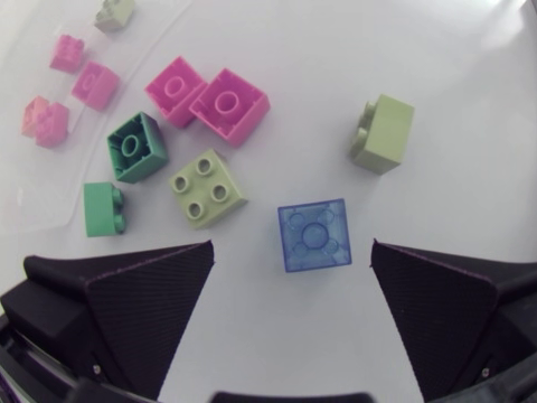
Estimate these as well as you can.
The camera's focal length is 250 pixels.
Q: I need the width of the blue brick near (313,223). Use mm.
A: 30 millimetres
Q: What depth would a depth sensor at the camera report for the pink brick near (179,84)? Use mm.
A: 134 millimetres
